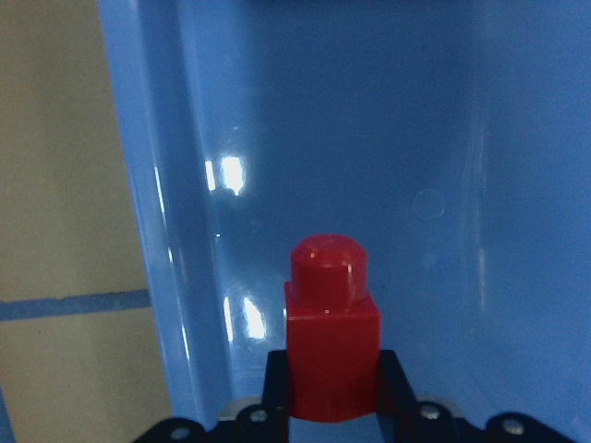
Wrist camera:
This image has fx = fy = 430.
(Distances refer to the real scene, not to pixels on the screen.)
**Question:** Can you estimate how far pixel (564, 201) is from pixel (489, 187)? Reply in plain English.
**Answer:** Around 0.041 m.

**Question:** What's the z-distance of pixel (564, 201) from the camera? Reply in plain English.
**Answer:** The camera is 0.216 m from pixel (564, 201).

**Question:** depth of pixel (372, 173)
Reply in plain English.
**Answer:** It's 0.205 m away.

**Question:** Checking: how far is pixel (124, 388) from my camera right now? Reply in plain English.
**Answer:** Somewhere near 0.225 m.

